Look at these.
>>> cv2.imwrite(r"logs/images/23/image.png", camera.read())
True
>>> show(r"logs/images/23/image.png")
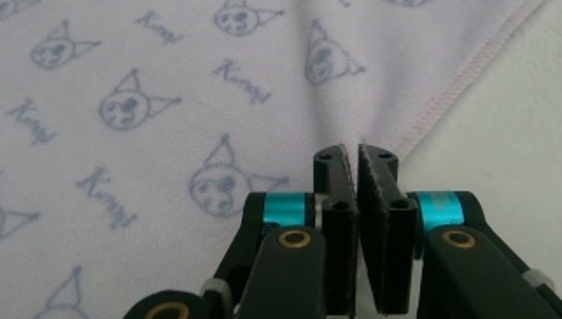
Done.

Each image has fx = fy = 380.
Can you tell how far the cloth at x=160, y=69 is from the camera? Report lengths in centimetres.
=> It's 15.0 centimeters away.
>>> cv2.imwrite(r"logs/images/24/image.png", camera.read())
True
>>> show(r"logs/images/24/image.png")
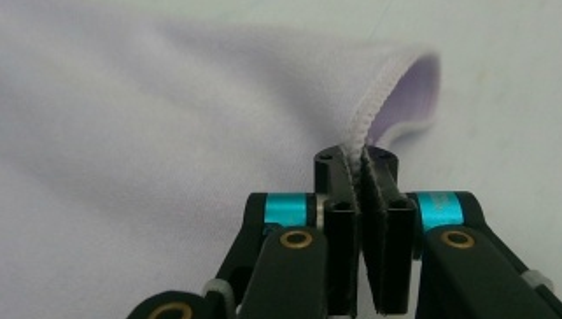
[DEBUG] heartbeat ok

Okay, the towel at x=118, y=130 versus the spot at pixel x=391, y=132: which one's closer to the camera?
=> The spot at pixel x=391, y=132 is closer to the camera.
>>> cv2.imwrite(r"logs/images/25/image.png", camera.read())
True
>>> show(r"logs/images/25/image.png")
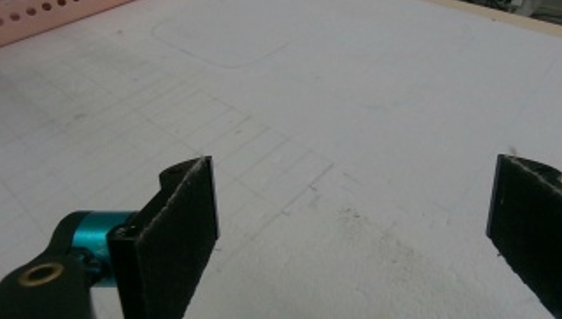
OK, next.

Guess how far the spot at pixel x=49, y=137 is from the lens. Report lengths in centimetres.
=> I'd say 28.8 centimeters.
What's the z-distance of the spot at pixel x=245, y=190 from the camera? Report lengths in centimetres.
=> The spot at pixel x=245, y=190 sits about 23.2 centimeters away.
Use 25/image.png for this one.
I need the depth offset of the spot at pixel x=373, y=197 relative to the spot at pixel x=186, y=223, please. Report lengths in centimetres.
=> The spot at pixel x=373, y=197 sits 13.2 centimeters further back.
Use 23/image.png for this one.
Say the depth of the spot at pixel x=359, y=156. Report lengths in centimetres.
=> I'd estimate 9.8 centimeters.
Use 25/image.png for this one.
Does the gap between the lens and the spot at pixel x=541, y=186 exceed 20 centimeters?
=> No
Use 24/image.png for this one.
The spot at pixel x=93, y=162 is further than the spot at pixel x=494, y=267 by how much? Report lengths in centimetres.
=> 11.9 centimeters more distance.
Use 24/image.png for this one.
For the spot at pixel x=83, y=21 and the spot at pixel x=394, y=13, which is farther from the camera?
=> The spot at pixel x=83, y=21 lies farther out.
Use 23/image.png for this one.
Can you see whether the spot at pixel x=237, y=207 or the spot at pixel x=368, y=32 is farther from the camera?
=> The spot at pixel x=368, y=32.
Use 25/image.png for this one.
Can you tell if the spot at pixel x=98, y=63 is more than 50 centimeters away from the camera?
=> No
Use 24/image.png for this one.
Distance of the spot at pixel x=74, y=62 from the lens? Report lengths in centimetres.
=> Somewhere near 22.6 centimeters.
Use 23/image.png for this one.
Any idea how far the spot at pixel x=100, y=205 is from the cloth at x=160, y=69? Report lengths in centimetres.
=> Close to 5.6 centimeters.
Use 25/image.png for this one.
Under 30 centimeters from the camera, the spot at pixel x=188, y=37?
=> No
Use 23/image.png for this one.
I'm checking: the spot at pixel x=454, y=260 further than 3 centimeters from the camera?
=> Yes
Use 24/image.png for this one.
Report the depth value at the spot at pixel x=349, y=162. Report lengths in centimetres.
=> The spot at pixel x=349, y=162 sits about 10.2 centimeters away.
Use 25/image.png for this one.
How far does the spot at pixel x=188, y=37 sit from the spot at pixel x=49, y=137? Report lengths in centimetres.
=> Looks like 16.3 centimeters.
